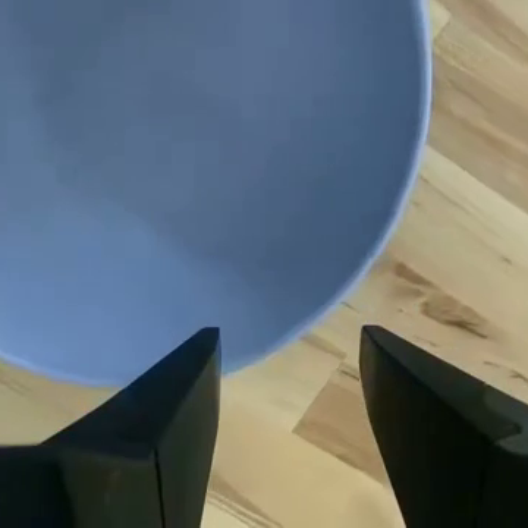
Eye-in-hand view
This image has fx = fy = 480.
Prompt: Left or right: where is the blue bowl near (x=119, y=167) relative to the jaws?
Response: With respect to the fingers, the blue bowl near (x=119, y=167) is located on the left.

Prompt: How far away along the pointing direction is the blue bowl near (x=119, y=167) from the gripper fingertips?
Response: The remaining forward travel before the fingers are even with the blue bowl near (x=119, y=167) is 8.3 cm.

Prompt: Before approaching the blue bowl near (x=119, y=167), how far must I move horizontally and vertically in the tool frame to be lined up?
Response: To line the gripper up with the blue bowl near (x=119, y=167) in its own frame, it should move 6.0 cm left and 2.8 cm up.

